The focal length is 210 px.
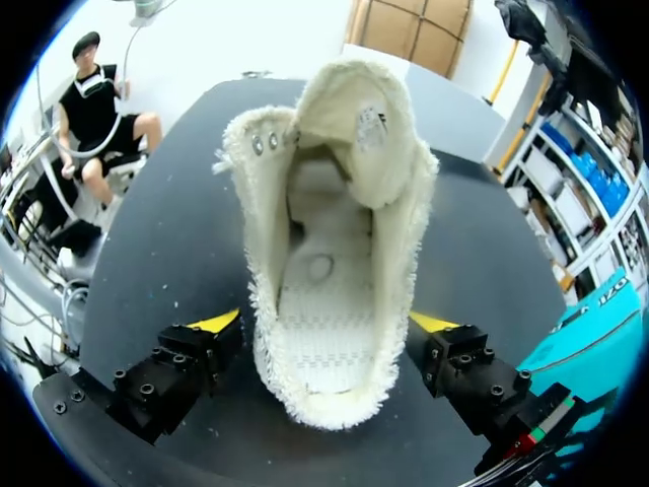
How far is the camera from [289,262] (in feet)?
0.47

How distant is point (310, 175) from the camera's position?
0.21 meters

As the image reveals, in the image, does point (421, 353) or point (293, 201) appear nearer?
point (421, 353)

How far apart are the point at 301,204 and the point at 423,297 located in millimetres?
130

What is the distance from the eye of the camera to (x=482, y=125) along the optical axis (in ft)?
0.99

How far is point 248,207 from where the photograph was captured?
8.4cm

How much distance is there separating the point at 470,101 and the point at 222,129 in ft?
1.40

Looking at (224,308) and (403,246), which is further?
(224,308)

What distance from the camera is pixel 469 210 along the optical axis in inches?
9.99

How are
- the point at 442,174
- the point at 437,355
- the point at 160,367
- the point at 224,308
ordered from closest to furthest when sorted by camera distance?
the point at 160,367
the point at 437,355
the point at 224,308
the point at 442,174

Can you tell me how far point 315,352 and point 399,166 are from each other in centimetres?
11.0

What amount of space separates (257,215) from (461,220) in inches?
9.96

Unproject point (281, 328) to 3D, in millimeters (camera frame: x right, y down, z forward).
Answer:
(-25, 51, 115)

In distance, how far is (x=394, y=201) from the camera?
0.11 meters

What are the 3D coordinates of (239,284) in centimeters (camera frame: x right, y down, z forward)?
(-5.9, 3.1, 13.9)

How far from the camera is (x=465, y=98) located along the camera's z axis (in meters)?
0.26

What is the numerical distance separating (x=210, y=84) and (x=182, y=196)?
147.8cm

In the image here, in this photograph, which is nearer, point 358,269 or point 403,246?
point 403,246

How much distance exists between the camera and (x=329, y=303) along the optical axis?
130mm

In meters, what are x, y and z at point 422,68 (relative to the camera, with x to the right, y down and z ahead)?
(0.146, -0.257, 0.218)

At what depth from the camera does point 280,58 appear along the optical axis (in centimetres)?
98.9

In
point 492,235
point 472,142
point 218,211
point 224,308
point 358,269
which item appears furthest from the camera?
point 472,142

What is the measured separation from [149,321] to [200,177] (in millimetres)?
154
